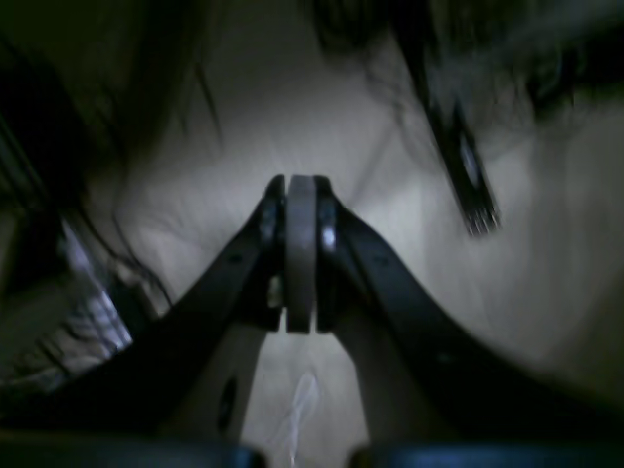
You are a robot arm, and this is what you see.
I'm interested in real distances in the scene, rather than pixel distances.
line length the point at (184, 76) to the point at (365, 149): 211 millimeters
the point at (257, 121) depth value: 386 millimeters
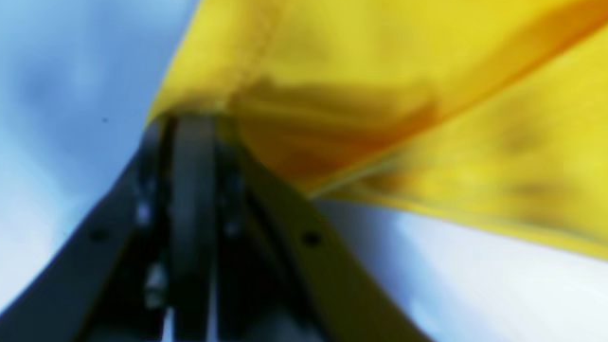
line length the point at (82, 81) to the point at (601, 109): 137 millimeters
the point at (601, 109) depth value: 129 millimeters
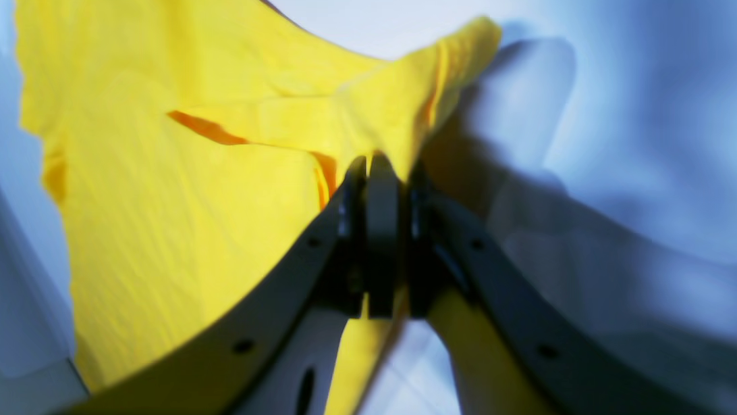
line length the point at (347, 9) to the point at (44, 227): 553 millimeters
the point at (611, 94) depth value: 95 millimeters
